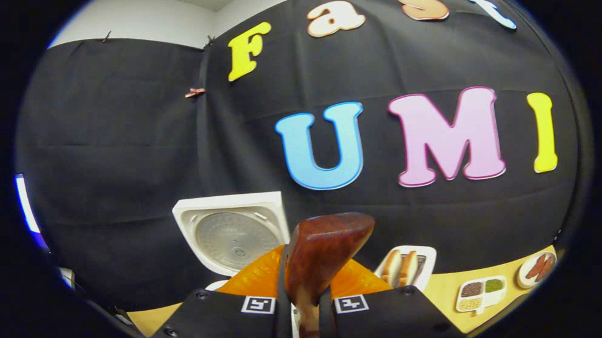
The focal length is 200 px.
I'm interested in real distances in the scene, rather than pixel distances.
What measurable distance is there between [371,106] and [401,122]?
4.49 inches

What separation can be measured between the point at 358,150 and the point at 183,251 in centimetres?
111.9

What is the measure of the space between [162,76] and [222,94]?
0.427m

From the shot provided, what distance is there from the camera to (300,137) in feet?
2.252

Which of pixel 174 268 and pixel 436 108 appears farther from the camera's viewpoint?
pixel 174 268

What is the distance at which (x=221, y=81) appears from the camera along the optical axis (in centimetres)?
85.5

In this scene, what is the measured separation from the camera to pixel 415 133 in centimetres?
50.7

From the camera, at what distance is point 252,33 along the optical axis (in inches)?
28.98

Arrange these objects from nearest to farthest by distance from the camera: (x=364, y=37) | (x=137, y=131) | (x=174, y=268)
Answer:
(x=364, y=37) < (x=137, y=131) < (x=174, y=268)

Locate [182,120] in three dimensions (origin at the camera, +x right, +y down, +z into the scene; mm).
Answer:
(-649, -289, 892)

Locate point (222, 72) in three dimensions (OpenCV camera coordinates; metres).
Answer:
(-0.413, -0.564, 0.843)

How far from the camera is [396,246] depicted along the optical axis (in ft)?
1.866

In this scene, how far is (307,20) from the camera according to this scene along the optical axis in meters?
0.598

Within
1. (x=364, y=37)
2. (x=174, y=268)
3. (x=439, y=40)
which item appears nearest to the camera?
(x=439, y=40)

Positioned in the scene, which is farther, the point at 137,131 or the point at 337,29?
the point at 137,131

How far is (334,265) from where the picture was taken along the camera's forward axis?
70 mm

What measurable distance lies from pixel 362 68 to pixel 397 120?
9.29 inches

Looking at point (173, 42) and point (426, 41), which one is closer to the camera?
point (426, 41)

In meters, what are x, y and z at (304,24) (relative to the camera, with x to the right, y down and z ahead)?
(0.012, -0.696, 0.610)

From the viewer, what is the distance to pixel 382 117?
0.554m

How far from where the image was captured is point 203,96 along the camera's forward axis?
95.0 centimetres

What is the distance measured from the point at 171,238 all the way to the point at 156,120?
2.428 feet

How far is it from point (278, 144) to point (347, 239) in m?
0.685
